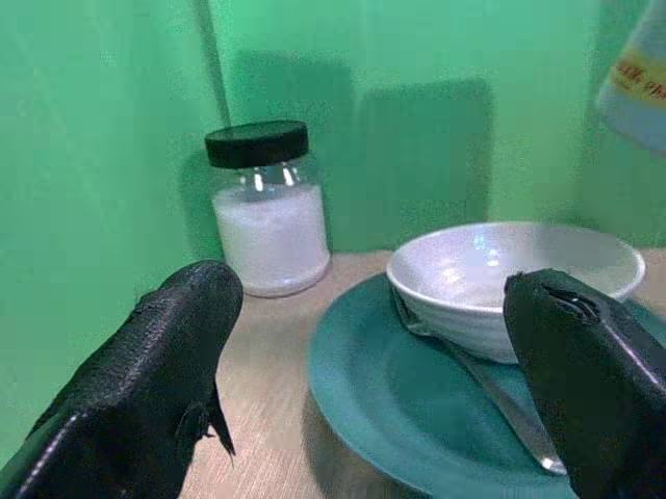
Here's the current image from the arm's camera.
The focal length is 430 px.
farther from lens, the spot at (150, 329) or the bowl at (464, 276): bowl at (464, 276)
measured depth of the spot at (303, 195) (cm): 39.9
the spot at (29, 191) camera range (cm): 26.6
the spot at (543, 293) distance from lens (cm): 8.1
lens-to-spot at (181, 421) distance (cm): 7.1
